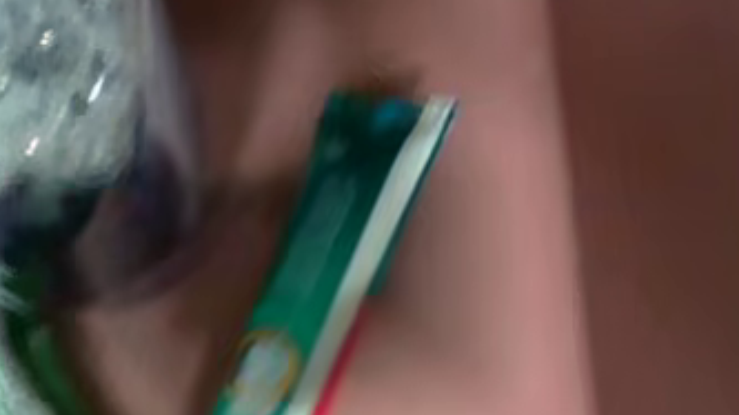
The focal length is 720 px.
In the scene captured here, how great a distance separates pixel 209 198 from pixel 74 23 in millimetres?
101

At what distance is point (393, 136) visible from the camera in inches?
5.97

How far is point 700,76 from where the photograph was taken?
130mm

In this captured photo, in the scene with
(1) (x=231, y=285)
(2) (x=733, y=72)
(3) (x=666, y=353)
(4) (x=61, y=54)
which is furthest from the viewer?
(1) (x=231, y=285)

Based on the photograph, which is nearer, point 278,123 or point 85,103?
point 85,103

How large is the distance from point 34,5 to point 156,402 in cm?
11.2

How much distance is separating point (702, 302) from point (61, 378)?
12.3cm

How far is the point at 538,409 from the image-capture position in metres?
0.170

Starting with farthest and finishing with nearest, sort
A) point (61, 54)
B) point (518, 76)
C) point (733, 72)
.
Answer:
point (518, 76) → point (733, 72) → point (61, 54)

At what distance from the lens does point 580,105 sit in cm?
17.5

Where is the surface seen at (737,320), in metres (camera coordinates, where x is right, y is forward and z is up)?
(0.059, 0.122, -0.018)

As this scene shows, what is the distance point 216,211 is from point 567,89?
90 mm

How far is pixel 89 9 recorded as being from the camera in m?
0.070

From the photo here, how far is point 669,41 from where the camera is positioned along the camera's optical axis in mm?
139

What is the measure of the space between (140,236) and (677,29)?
0.110 metres

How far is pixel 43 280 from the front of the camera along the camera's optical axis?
14.4 centimetres

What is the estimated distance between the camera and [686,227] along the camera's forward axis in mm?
135

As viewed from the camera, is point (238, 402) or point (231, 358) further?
point (231, 358)

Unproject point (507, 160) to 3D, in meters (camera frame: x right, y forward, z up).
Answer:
(0.033, 0.181, 0.011)

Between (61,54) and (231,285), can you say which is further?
(231,285)

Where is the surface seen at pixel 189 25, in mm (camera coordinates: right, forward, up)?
(-44, 174, 44)

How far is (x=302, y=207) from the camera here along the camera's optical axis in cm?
15.4

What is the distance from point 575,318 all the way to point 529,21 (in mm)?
75
